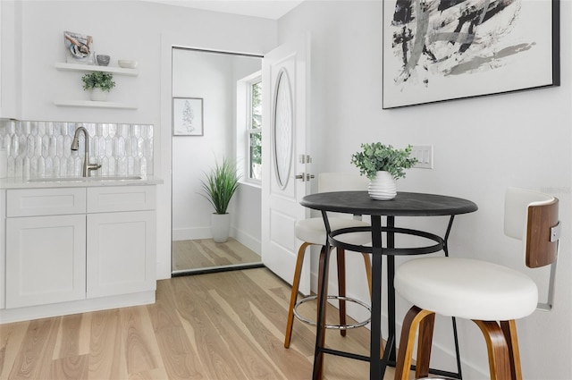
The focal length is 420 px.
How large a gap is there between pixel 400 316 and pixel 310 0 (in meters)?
2.48

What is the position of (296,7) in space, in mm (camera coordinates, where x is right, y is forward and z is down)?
(89, 3658, -1571)

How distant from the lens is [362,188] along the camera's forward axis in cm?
245

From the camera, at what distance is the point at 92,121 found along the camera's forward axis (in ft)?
11.5

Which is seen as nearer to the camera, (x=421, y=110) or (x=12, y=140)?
(x=421, y=110)

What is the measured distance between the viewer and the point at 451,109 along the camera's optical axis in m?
2.06

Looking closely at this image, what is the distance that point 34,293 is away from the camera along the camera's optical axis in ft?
9.23

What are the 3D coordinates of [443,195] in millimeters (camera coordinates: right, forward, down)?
(787, 2119, 27)

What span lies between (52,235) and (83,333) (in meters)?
0.70

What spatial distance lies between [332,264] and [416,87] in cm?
148

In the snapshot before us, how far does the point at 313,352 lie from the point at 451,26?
185 centimetres

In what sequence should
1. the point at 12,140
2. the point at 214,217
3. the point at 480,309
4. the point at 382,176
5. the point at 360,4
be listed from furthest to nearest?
the point at 214,217, the point at 12,140, the point at 360,4, the point at 382,176, the point at 480,309

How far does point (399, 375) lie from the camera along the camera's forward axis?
144cm

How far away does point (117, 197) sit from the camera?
3010 mm

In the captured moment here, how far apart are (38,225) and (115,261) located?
1.79ft

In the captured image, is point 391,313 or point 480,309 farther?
point 391,313

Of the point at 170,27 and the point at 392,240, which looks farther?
the point at 170,27

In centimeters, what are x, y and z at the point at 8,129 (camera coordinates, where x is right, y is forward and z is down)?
(-214, 327, -47)

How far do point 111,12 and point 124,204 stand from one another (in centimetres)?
165

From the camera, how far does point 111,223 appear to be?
300 cm

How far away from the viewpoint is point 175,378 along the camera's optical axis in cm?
211

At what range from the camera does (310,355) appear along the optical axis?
2387mm

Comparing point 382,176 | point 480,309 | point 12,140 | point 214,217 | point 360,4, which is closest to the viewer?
point 480,309
